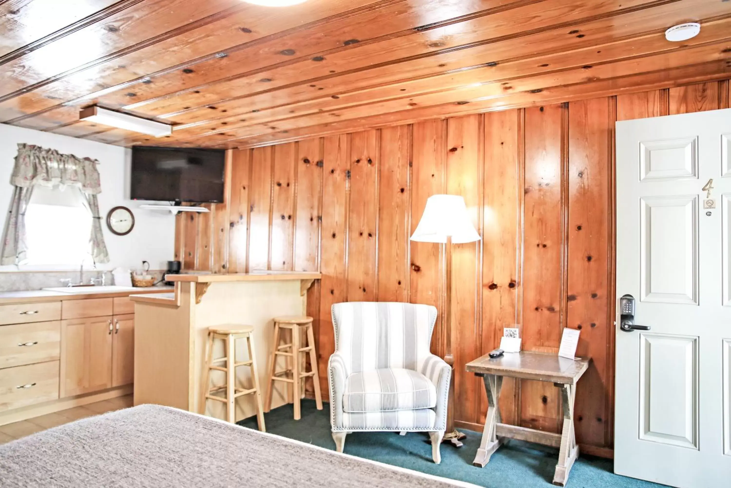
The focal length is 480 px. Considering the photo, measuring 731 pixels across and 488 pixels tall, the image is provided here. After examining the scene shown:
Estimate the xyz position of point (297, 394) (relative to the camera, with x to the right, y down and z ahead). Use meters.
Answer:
(-0.53, 1.17, 3.77)

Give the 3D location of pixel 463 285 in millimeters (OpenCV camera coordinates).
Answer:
(741, 314, 3650)

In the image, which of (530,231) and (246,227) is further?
(246,227)

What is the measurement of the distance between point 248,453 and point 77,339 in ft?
11.0

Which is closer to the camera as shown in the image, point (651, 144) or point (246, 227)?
point (651, 144)

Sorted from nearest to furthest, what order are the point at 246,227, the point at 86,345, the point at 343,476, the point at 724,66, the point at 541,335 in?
1. the point at 343,476
2. the point at 724,66
3. the point at 541,335
4. the point at 86,345
5. the point at 246,227

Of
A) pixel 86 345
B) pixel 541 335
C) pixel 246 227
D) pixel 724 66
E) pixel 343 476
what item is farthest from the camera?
pixel 246 227

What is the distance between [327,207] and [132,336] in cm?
213

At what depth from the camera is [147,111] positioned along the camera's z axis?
375cm

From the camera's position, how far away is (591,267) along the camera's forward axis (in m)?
3.22

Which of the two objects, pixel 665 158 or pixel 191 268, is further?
pixel 191 268

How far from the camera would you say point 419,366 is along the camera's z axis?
340cm

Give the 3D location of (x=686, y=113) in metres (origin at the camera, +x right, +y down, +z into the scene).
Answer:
(1.88, -0.76, 2.83)

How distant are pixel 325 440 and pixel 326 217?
191 cm

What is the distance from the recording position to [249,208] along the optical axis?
193 inches

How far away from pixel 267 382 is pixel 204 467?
274 cm

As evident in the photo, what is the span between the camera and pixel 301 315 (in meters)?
4.34

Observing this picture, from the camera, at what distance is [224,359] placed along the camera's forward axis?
11.4 ft

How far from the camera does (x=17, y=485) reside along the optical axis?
1191 millimetres

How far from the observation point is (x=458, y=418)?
11.9 feet

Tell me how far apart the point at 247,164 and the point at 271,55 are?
7.76ft

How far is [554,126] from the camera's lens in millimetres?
3375

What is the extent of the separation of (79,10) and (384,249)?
8.50 ft
